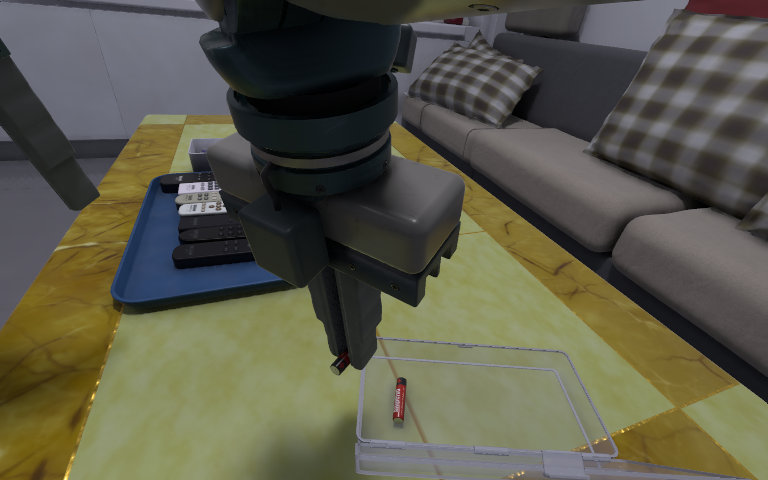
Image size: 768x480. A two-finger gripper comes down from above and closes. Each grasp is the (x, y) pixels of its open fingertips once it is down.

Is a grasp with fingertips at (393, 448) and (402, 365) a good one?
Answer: Yes

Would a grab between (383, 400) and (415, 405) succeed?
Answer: Yes

